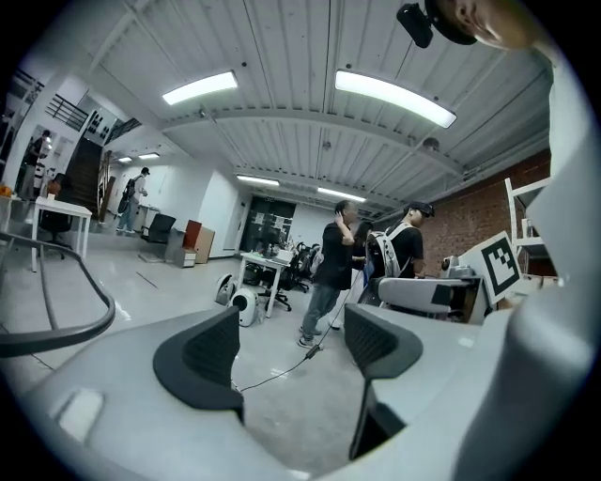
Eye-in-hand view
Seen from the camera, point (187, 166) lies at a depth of 3150 millimeters.
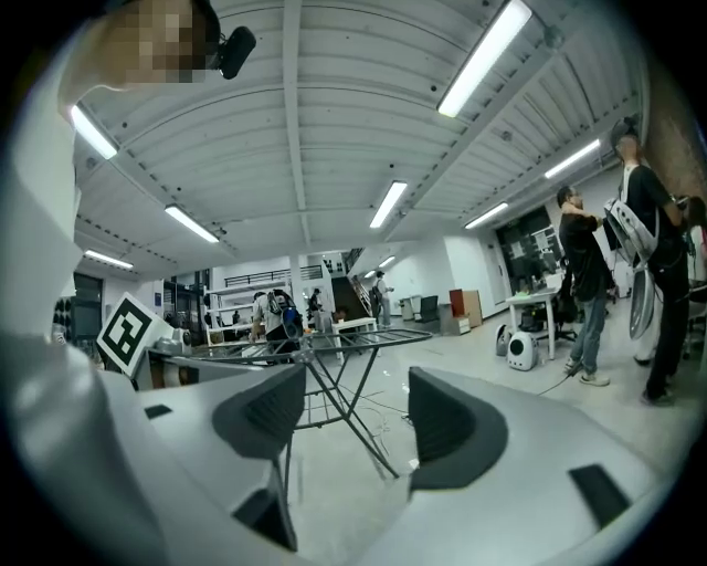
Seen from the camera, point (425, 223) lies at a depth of 4188 millimeters.
